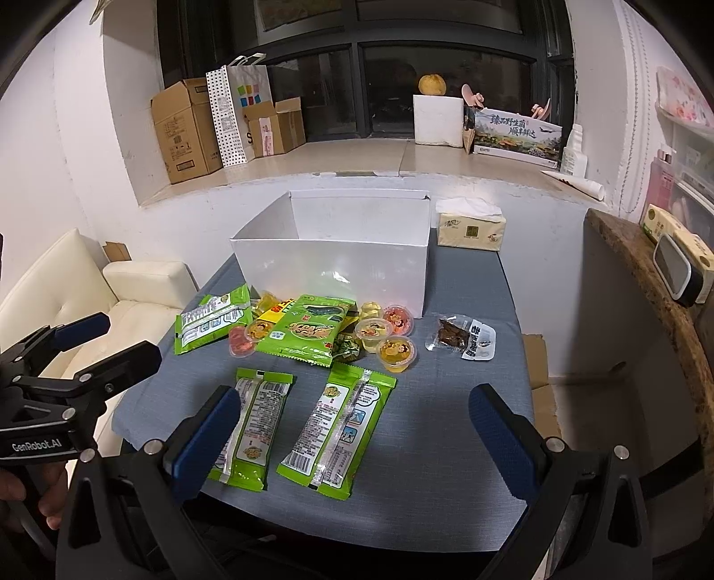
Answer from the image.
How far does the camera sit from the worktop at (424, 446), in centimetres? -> about 25.3 cm
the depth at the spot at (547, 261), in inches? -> about 22.1 in
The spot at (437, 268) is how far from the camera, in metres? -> about 0.470 m
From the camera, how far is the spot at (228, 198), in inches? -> about 25.8 in
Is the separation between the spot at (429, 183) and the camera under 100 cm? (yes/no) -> yes
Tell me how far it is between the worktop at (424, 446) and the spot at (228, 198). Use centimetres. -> about 72.8 cm
